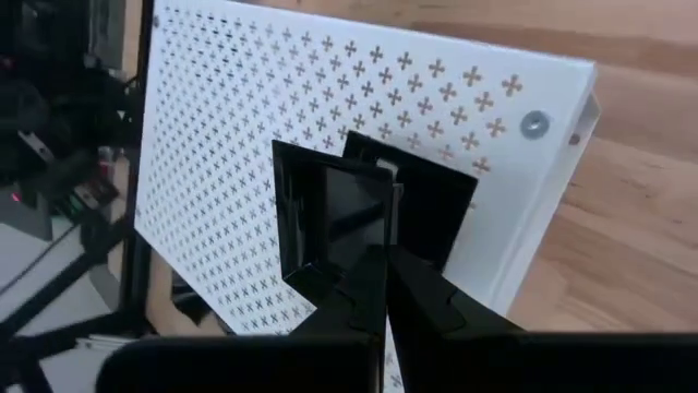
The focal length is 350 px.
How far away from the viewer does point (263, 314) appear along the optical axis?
0.760 feet

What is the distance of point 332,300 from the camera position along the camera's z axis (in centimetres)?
6.9

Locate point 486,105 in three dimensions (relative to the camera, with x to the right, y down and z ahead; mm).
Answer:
(51, -36, 135)

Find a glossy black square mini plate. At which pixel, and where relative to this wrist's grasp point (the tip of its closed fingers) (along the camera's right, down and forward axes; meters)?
[333, 219], offset (-0.020, -0.009, 0.043)

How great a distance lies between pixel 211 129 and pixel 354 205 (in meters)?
0.157

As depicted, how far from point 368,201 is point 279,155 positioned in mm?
48

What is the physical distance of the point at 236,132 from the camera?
0.234 meters

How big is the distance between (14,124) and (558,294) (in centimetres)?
50.8

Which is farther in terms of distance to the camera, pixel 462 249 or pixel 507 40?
pixel 507 40

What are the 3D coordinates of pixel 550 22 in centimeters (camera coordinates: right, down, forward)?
(13.3, -11.9, 23.6)

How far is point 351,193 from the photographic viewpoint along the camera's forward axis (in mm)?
144

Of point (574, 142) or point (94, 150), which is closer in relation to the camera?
point (574, 142)

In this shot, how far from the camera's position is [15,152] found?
1.162 feet

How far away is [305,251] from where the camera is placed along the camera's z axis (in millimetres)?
164

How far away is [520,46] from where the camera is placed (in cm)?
24.9

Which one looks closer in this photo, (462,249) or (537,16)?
(462,249)

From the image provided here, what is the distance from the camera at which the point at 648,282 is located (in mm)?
216

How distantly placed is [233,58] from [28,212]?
0.984 meters
